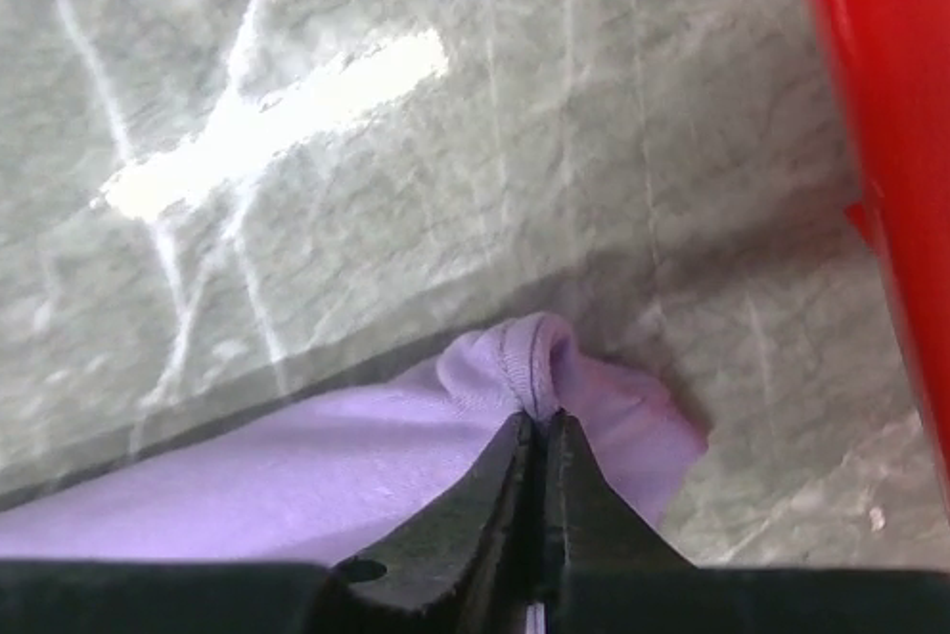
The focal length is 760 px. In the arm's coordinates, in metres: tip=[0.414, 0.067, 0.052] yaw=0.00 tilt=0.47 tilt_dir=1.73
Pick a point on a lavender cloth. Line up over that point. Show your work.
Lavender cloth: pixel (230, 477)
Spot straight below the gripper: (555, 382)
Error right in the image ≈ -0.088 m
Error up in the image ≈ -0.037 m
Image right, in the arm's axes = (cos(yaw), sin(yaw)) = (cos(0.00), sin(0.00)) = (1.000, 0.000)
Image up, in the arm's axes = (-sin(yaw), cos(yaw)) = (0.000, 1.000)
Move = error right × image right + error up × image up = -0.088 × (1.000, 0.000) + (-0.037) × (0.000, 1.000) = (-0.088, -0.037) m
Target = tip + move = (0.414, 0.067) + (-0.088, -0.037) = (0.326, 0.030) m
Length of the move = √((-0.088)² + (-0.037)²) = 0.095 m
Lined up already (within 0.02 m)? 0.095 ≥ 0.02, so no
